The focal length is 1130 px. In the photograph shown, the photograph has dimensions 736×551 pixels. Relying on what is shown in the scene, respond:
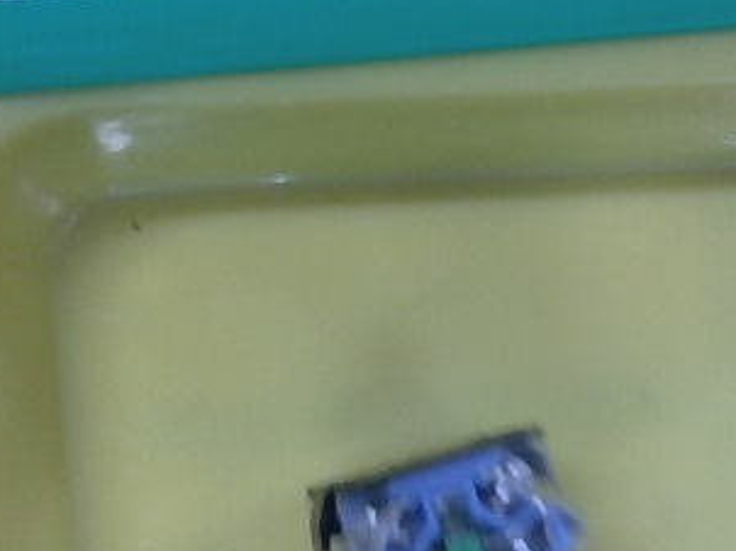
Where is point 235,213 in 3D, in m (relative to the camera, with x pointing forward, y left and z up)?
(0.192, 0.022, 0.010)

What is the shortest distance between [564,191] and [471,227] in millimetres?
17

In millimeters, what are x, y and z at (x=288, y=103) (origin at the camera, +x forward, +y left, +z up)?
(165, 11, 25)

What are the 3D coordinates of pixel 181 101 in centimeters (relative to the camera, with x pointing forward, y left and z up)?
(16.3, 2.6, 2.4)

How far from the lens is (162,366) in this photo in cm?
19.3

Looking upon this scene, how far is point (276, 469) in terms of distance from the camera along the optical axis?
0.20 m

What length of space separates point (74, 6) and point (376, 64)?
0.138 ft

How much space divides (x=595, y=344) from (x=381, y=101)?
63mm

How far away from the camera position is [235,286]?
19.3cm

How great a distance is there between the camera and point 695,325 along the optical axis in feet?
0.66

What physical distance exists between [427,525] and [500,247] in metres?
0.05

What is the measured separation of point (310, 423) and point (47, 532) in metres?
0.05

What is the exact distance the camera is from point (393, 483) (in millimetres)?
171

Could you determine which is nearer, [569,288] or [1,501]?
[1,501]

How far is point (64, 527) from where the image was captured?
0.615ft

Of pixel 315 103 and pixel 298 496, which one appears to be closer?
pixel 315 103

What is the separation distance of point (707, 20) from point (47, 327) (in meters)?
0.11

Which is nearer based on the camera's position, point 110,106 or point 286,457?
point 110,106

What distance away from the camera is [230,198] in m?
0.19

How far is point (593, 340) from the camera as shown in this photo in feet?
0.65

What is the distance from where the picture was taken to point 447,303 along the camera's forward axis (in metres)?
0.20
